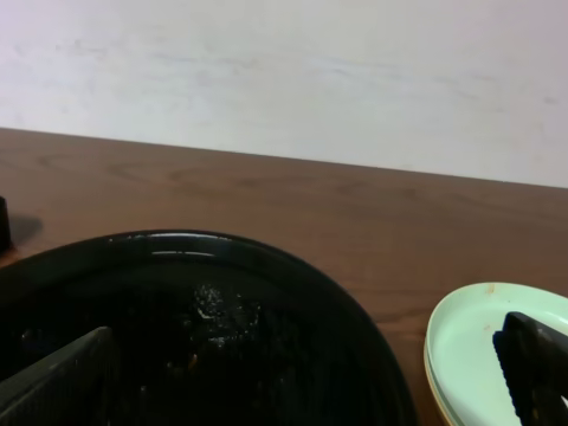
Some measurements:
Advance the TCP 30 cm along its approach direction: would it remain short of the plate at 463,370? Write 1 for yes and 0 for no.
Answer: 0
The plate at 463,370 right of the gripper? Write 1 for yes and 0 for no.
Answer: 1
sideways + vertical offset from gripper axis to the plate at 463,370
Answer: 12.4 cm to the right and 15.9 cm down
